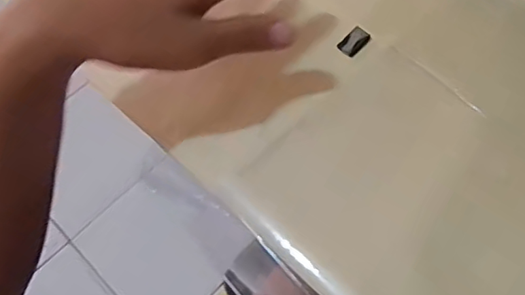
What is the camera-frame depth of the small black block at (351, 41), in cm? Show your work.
Opposite edges: (342, 53), (365, 30)
Real span across the line of sight: about 2.3 cm
Apparent span = sqrt((365 - 342)^2 + (53 - 30)^2) = 33 px
Focal length: about 540 px
Depth = focal length * real span / apparent span = 540 * 2.3 / 33 = 37.6 cm
